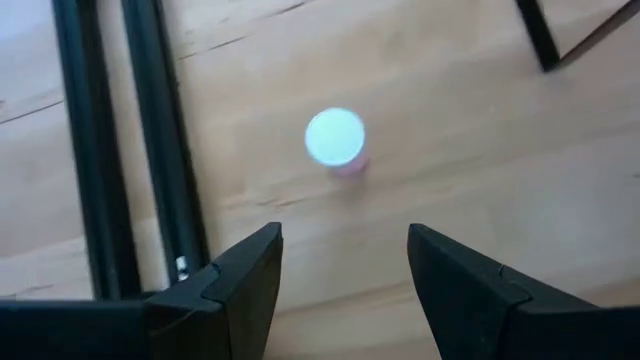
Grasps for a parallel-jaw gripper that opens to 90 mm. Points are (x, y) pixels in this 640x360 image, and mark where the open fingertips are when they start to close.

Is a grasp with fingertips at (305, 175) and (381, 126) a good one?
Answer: Yes

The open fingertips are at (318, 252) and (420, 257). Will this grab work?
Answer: No

